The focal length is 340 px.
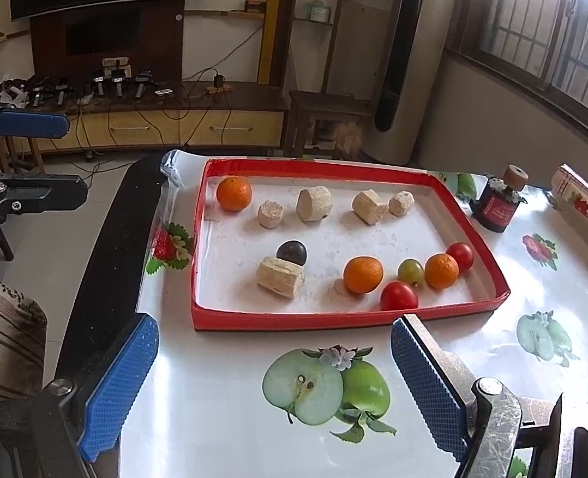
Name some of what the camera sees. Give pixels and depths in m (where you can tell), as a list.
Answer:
- green tomato (410, 270): 0.298 m
- dark plum (292, 253): 0.288 m
- fruit-print cloth (319, 396): 0.220 m
- red-rimmed tray (202, 242)
- cork lid (516, 175): 0.366 m

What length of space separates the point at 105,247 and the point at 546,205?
2.309 ft

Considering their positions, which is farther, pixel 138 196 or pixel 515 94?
pixel 515 94

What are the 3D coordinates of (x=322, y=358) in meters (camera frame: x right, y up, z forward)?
(0.022, -0.091, 0.244)

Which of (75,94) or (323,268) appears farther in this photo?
(75,94)

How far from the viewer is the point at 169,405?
194 millimetres

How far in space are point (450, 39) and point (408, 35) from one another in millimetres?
403

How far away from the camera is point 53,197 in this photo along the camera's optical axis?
0.435 feet

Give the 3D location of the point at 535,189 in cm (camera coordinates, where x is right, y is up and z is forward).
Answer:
(47.5, 9.0, 52.8)

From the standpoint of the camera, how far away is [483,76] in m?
1.539

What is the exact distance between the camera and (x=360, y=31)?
5.832 ft

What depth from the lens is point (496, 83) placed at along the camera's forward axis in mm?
1458

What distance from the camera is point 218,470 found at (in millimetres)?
168

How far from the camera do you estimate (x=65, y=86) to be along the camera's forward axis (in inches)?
59.26

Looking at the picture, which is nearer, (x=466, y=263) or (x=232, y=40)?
(x=466, y=263)

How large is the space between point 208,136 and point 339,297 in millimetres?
1674

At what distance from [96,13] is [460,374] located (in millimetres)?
2294

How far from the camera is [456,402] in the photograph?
0.232 feet
